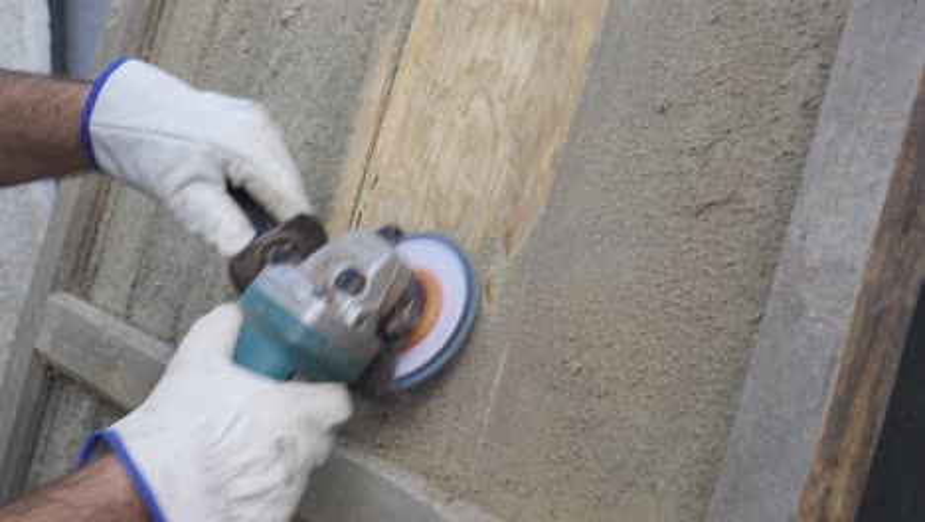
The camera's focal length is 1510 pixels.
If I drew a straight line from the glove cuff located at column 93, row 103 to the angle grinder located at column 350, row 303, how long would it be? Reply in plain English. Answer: Close to 304 mm.
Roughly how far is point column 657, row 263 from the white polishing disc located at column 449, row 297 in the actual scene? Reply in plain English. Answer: It comes to 202 mm.
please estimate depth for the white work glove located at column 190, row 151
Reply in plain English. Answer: Its depth is about 1172 mm.
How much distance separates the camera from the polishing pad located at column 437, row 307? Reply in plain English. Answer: Somewhere near 1191 mm.
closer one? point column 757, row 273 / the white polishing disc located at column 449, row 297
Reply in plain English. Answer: Point column 757, row 273 is in front.
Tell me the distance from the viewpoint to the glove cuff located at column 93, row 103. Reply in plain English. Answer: Somewhere near 1229 mm.
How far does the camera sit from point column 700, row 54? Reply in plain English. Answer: Somewhere near 1056 mm.
